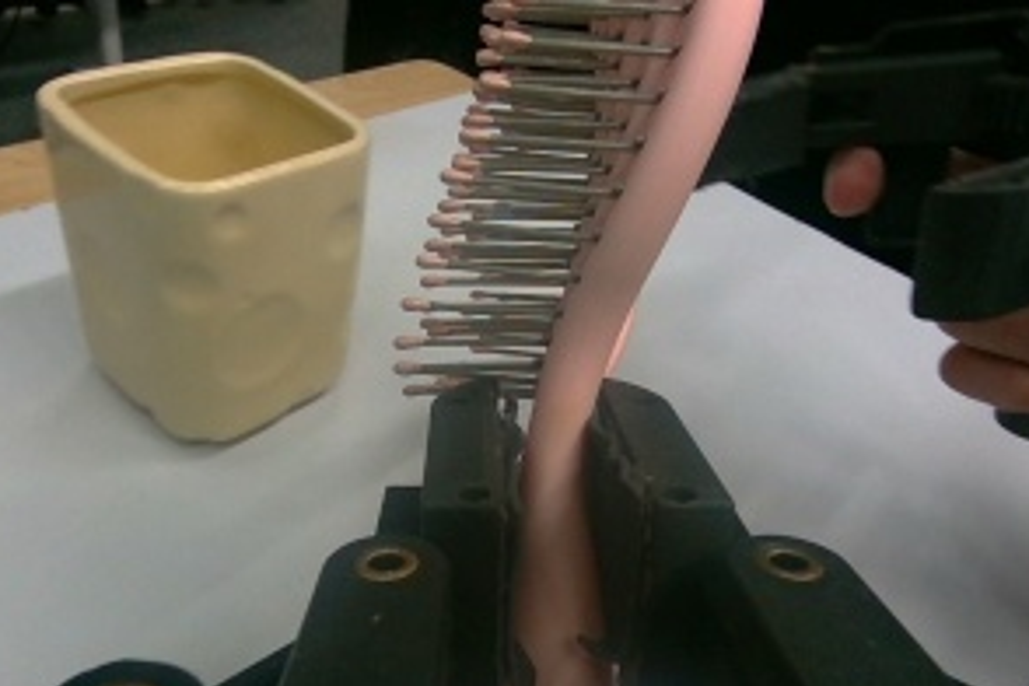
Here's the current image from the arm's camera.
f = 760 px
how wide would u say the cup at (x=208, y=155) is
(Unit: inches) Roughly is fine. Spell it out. Four inches
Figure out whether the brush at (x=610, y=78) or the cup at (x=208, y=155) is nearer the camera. The brush
